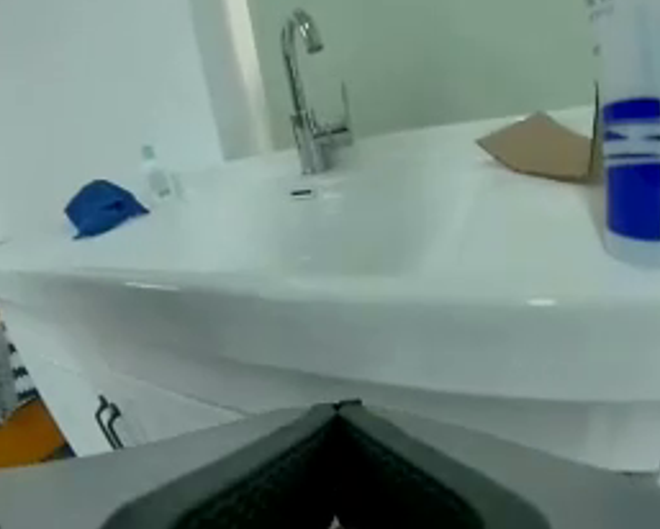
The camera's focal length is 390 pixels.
sensor-to-point [407, 1] distance:
67.0 cm.
point [597, 381] depth:
13.8 cm.
depth separation point [609, 75] to point [98, 432]:
43.0 cm.
